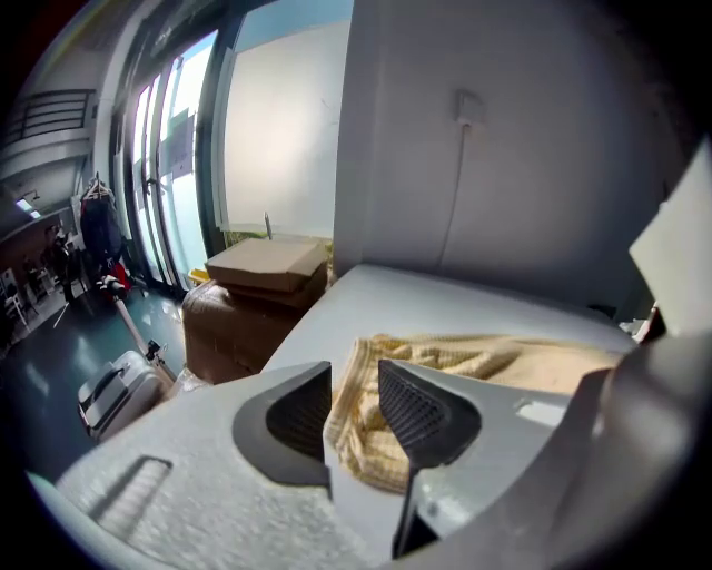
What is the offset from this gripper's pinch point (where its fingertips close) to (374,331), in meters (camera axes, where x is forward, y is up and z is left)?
(0.166, -0.033, -0.023)

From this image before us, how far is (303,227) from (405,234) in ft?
1.902

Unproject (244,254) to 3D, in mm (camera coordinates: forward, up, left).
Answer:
(402, 70, 303)

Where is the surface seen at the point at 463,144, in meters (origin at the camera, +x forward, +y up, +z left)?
(0.355, 0.395, -0.309)

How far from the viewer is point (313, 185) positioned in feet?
2.444

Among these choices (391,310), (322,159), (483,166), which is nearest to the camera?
(391,310)

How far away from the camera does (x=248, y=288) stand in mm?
350

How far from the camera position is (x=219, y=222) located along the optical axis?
35.08 inches

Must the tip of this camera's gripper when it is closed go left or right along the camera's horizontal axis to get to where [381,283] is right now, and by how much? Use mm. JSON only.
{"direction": "right", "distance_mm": 56}

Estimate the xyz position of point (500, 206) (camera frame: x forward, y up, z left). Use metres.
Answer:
(0.408, 0.234, -0.454)

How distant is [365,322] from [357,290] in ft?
0.369

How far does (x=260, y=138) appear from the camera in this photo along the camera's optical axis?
0.656 meters

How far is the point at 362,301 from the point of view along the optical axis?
35.5 cm

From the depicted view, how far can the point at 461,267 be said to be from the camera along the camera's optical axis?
20.06 inches

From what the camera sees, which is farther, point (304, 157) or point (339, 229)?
point (304, 157)

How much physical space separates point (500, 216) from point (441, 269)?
10.49 inches

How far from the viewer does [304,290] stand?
0.367 m

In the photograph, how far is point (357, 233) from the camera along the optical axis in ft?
1.659

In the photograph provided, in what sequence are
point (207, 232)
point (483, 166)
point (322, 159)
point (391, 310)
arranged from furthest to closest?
point (207, 232)
point (322, 159)
point (483, 166)
point (391, 310)

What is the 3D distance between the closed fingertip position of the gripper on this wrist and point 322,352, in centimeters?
14.1

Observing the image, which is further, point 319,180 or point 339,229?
point 319,180

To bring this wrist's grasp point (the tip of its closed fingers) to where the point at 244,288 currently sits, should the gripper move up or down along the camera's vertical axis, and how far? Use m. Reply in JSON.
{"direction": "up", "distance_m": 0.033}

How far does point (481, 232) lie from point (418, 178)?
261 millimetres

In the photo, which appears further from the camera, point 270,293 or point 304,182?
point 304,182

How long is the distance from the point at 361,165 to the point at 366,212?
0.449ft

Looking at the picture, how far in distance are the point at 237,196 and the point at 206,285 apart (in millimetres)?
708

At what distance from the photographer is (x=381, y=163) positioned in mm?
418
